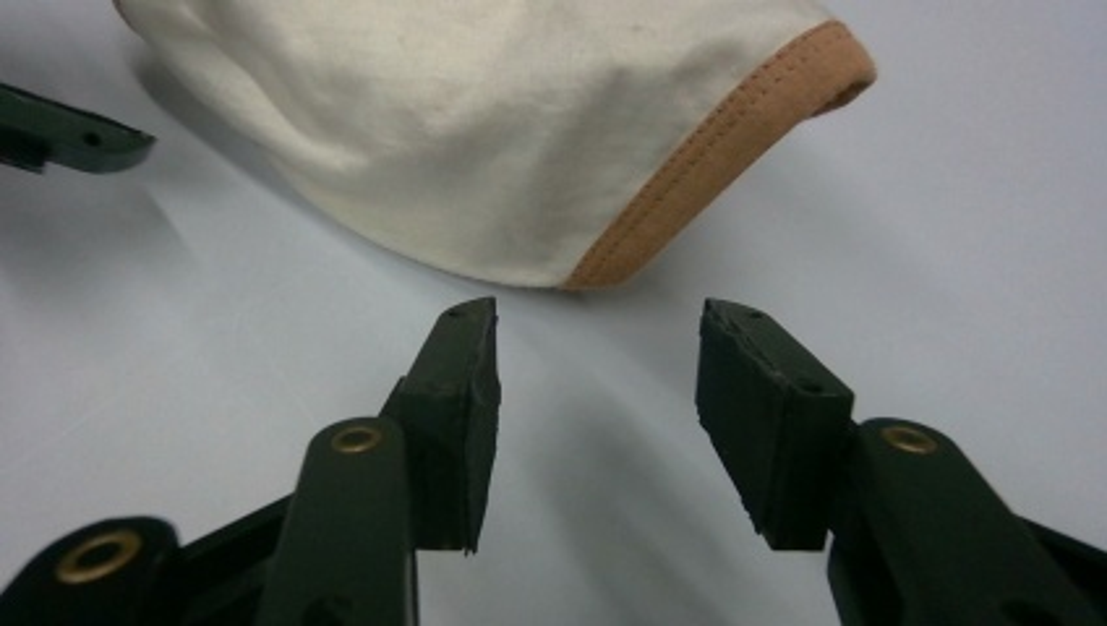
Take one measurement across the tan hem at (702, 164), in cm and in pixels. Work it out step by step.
Real span: about 6.4 cm
Edges: (577, 264), (857, 42)
Span in the image = sqrt((857 - 577)^2 + (264 - 42)^2) = 357 px
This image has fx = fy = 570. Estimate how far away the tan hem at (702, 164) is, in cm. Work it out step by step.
Depth = focal length * real span / span in the image = 570 * 6.4 / 357 = 10.2 cm
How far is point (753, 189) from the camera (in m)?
0.156
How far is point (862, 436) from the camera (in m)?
0.066
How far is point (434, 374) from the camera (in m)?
0.073
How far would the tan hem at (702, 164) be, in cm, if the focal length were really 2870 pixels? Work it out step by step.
Depth = focal length * real span / span in the image = 2870 * 6.4 / 357 = 51.5 cm
